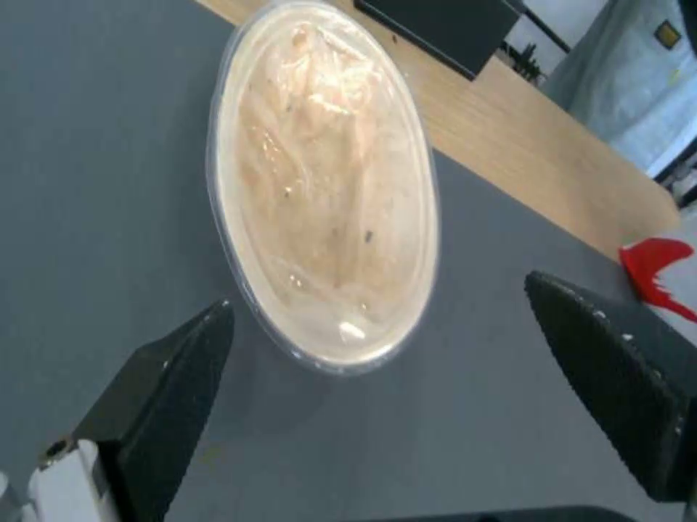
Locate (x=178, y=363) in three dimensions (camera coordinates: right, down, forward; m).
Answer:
(-0.043, 0.019, 0.088)

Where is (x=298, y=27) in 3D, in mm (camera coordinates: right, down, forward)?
(-35, -126, 249)

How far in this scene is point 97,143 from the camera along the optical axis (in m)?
0.214

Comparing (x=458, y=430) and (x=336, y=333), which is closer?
(x=336, y=333)

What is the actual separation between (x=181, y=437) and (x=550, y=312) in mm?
108

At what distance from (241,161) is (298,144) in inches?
2.87

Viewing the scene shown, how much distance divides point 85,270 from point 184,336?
0.434 feet

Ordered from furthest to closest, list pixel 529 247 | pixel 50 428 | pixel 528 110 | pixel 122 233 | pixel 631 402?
pixel 528 110 > pixel 529 247 > pixel 122 233 > pixel 50 428 > pixel 631 402

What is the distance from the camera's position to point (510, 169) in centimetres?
47.1

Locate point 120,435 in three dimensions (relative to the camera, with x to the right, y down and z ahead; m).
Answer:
(-0.045, 0.026, 0.070)

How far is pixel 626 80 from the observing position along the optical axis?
961 mm

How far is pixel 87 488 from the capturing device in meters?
0.062

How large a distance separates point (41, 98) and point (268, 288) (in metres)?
0.169

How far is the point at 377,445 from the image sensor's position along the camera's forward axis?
0.232 metres

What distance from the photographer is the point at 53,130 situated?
0.204 m

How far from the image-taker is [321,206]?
26.5 cm

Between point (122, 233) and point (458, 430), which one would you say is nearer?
point (122, 233)

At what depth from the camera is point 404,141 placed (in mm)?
272

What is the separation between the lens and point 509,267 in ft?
1.259

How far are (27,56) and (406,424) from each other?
298 millimetres

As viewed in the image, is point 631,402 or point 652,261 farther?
point 652,261

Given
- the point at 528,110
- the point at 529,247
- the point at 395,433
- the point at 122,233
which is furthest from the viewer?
the point at 528,110

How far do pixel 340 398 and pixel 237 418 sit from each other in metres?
0.066
